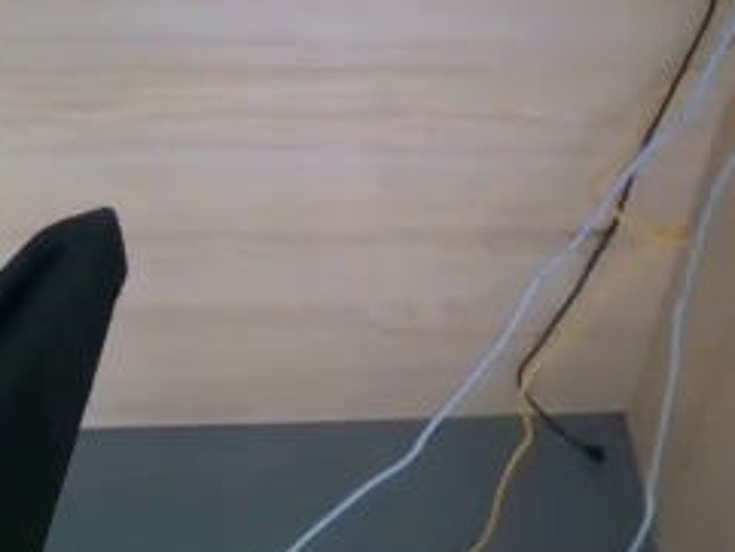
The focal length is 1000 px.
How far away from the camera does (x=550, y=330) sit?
3.768 feet

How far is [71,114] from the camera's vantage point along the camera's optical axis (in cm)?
92.1

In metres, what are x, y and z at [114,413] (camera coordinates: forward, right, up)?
(1.219, -0.293, -0.164)

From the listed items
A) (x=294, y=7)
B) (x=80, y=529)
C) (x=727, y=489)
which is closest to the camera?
(x=294, y=7)

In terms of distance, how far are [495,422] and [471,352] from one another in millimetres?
122

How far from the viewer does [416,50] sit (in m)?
0.889

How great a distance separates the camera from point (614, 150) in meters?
0.970

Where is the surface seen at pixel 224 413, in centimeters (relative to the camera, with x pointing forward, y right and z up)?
(122.7, -16.6, -16.7)

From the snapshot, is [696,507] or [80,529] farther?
[80,529]

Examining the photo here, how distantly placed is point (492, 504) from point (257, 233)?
42.5 cm

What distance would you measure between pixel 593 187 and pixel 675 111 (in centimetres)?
11.4

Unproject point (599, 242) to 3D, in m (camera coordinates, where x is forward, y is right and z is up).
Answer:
(1.050, 0.245, 0.032)

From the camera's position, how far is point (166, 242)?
1.031m

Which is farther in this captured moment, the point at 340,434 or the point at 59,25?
the point at 340,434

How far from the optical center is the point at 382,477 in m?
1.193

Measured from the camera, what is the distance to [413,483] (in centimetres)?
118.9

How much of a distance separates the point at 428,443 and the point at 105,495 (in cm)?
37.6

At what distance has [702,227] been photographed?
991mm

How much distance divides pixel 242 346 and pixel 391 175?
0.286 m

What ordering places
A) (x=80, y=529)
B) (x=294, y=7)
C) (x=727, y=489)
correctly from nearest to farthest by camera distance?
1. (x=294, y=7)
2. (x=727, y=489)
3. (x=80, y=529)

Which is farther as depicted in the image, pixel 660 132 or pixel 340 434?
pixel 340 434

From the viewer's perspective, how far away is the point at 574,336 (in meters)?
1.158

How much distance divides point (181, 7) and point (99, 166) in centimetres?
18.7
